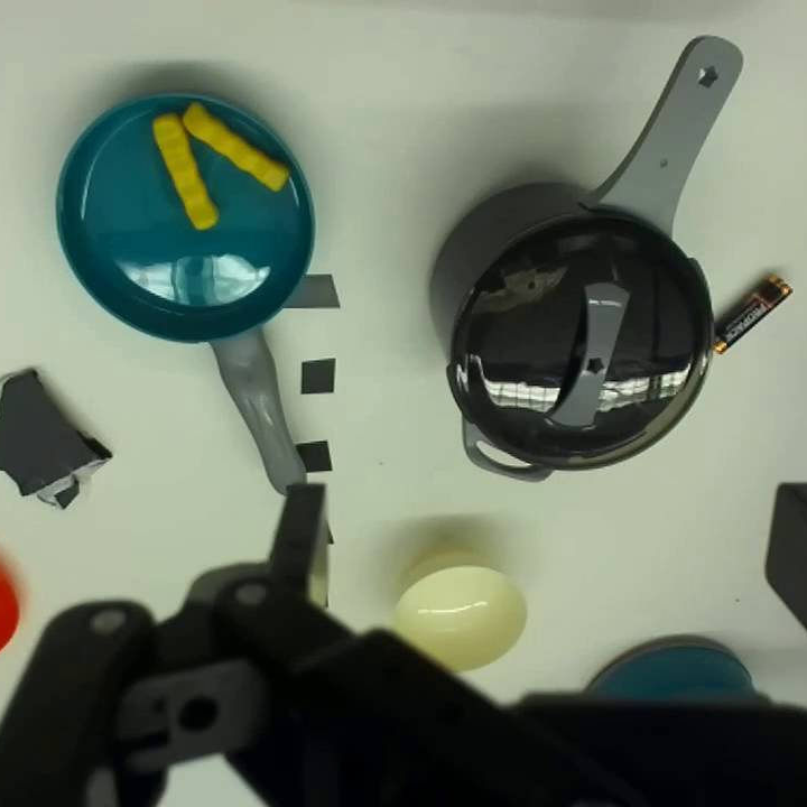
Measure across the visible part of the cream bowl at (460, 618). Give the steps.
Physical size ≈ 7.6 cm
Opposite edges: (416, 580), (512, 647)
Size in the image = √((512 - 416)² + (647 - 580)²) = 117 px
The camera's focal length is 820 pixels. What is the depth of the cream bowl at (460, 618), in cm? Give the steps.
Distance = focal length × physical size / size in the image = 820 × 7.6 / 117 = 53.3 cm
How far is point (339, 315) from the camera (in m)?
0.425
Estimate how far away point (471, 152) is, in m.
0.394
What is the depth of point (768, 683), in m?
0.598
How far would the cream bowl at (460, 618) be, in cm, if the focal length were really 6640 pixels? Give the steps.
Distance = focal length × physical size / size in the image = 6640 × 7.6 / 117 = 431.3 cm
